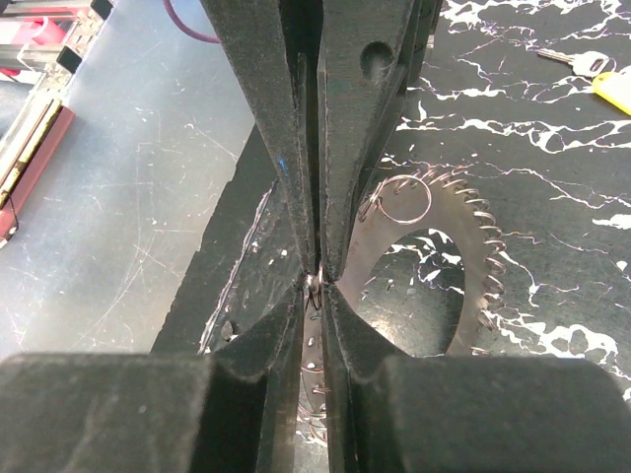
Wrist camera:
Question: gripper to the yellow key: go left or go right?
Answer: right

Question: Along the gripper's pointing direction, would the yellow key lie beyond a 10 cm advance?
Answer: yes

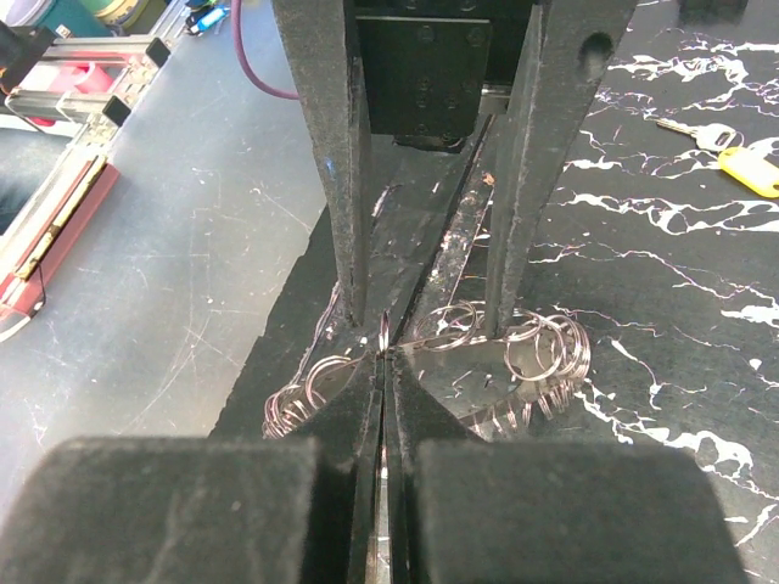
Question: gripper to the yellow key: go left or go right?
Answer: right

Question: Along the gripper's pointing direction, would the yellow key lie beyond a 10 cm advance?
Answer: yes

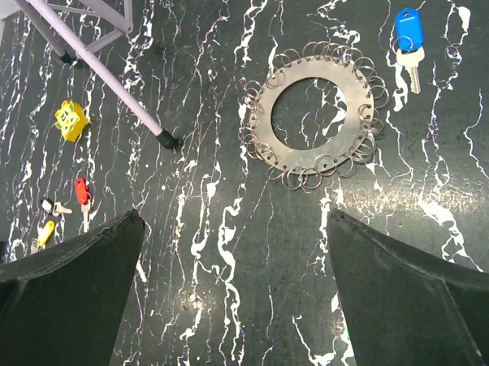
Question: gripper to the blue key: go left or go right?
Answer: right

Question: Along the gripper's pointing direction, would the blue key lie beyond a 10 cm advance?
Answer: yes

